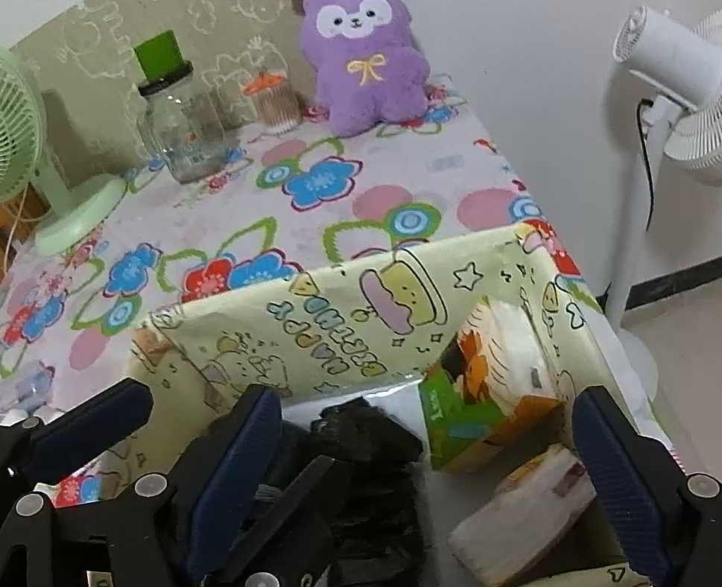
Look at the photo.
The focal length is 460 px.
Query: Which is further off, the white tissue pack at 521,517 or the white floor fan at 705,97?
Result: white floor fan
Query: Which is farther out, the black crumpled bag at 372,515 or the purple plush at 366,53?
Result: purple plush
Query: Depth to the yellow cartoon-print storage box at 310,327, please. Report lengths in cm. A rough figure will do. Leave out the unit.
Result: 21
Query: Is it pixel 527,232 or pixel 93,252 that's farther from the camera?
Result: pixel 93,252
